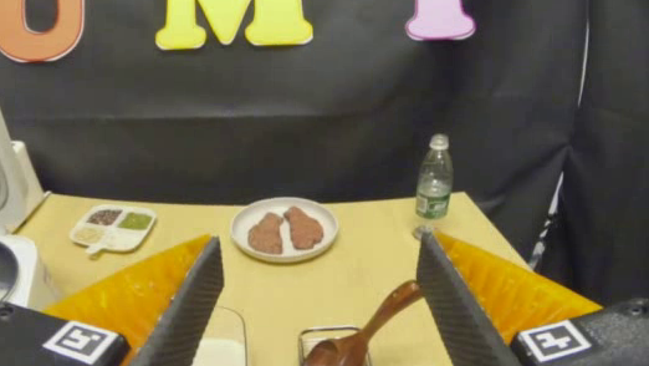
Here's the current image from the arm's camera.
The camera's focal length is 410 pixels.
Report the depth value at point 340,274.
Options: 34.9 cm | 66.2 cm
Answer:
66.2 cm
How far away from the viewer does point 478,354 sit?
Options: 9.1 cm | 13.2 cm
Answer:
9.1 cm
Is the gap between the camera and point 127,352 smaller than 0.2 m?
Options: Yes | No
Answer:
Yes
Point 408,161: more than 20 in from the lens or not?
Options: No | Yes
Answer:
Yes
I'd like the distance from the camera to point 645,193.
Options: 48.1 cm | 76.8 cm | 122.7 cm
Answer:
76.8 cm
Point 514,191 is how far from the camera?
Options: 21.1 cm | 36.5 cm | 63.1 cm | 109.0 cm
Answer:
109.0 cm
